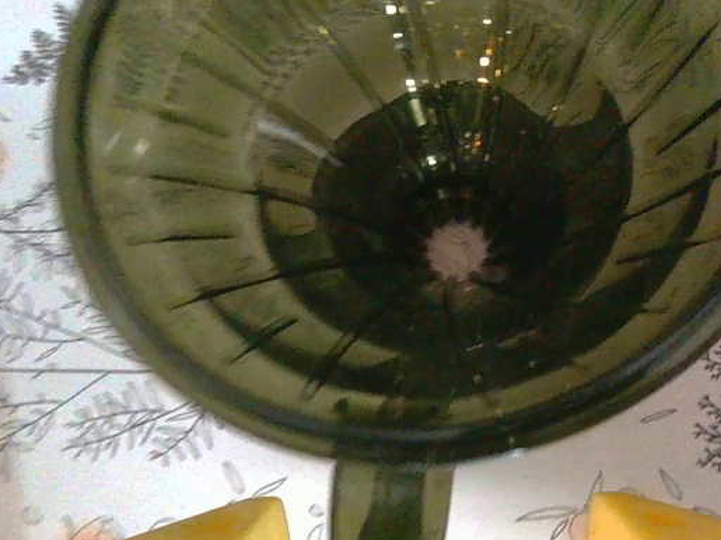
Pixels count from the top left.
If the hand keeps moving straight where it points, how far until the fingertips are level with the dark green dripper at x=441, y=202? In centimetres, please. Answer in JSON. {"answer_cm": 7.1}
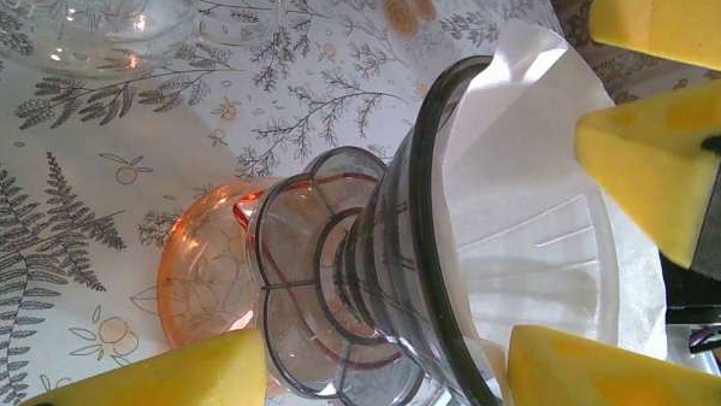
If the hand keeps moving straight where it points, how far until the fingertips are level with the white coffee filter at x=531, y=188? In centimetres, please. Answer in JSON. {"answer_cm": 6.9}
